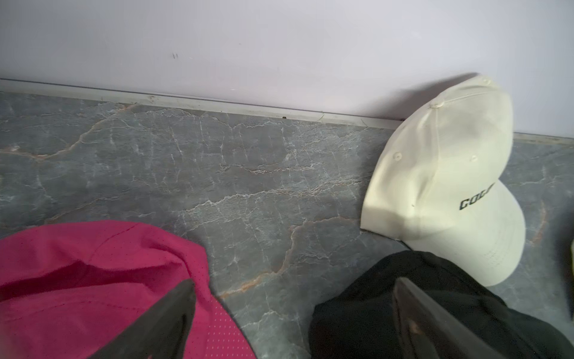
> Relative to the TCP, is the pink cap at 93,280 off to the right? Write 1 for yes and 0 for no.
0
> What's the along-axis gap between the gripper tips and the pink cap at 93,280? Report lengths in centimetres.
3.9
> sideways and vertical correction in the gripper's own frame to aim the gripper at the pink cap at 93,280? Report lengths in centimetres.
14.6 left, 4.4 down
